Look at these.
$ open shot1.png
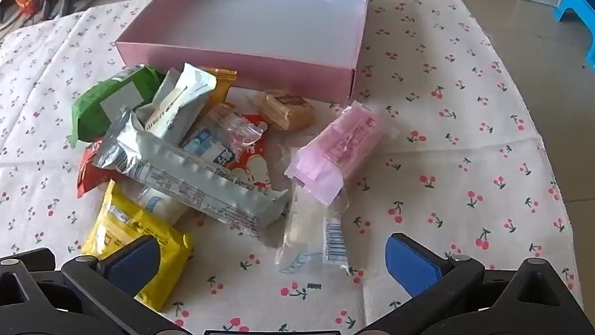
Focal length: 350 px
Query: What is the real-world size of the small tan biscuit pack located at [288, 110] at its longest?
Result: Approx. 5.1 cm
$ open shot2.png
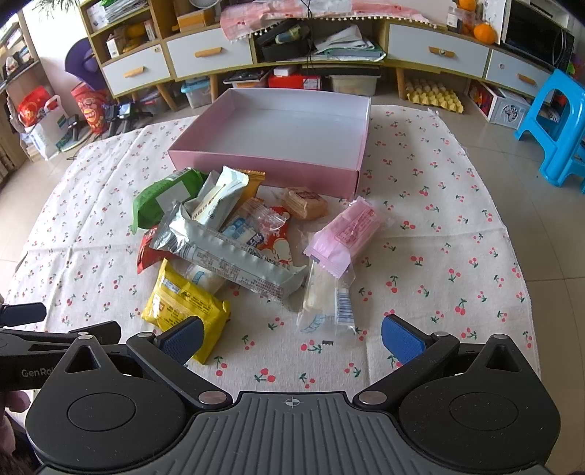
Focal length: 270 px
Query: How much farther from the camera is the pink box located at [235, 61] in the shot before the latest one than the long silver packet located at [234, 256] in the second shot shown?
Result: 7.9 cm
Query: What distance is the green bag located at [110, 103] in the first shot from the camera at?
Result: Approx. 27.6 cm
